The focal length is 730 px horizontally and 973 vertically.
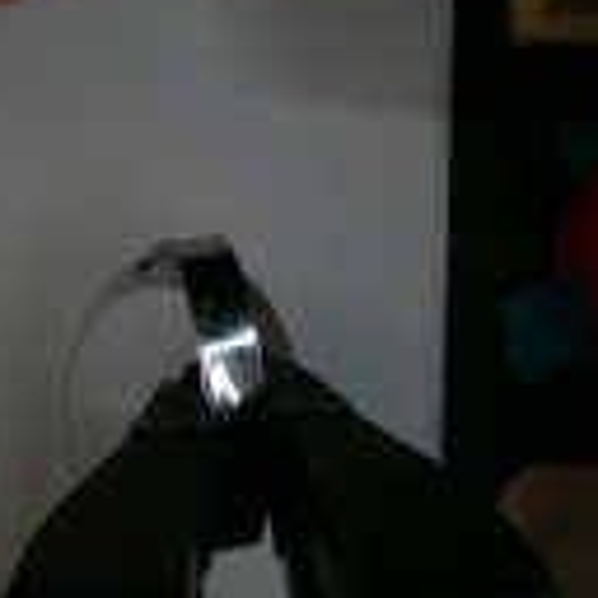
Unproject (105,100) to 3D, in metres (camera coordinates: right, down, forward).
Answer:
(-0.068, -0.052, 0.251)

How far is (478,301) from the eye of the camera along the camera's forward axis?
275 mm

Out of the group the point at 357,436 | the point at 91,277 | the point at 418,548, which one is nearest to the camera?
the point at 418,548

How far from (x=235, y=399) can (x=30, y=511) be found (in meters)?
0.14

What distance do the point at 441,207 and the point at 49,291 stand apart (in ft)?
0.47

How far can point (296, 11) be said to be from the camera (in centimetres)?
27.3

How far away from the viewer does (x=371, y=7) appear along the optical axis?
281 mm

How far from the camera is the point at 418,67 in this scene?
282mm

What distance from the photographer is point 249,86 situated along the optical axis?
0.27 meters

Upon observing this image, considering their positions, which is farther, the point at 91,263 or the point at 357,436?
the point at 91,263

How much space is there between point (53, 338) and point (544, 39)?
201mm

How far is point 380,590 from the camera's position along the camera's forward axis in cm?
7.6

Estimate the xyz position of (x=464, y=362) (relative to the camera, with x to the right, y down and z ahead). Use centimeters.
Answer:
(5.8, 1.7, 27.1)

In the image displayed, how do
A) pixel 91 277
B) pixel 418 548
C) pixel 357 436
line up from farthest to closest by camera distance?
pixel 91 277 > pixel 357 436 > pixel 418 548

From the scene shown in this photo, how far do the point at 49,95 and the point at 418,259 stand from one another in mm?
138

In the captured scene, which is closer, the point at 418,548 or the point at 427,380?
the point at 418,548

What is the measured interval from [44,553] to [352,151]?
0.21m

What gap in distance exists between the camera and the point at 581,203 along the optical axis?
273 mm

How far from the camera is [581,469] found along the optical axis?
273 millimetres

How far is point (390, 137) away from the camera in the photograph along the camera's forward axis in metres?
0.28

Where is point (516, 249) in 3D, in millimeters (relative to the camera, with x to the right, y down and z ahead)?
(78, -13, 281)

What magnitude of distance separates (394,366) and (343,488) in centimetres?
17.3

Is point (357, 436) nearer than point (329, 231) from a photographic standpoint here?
Yes
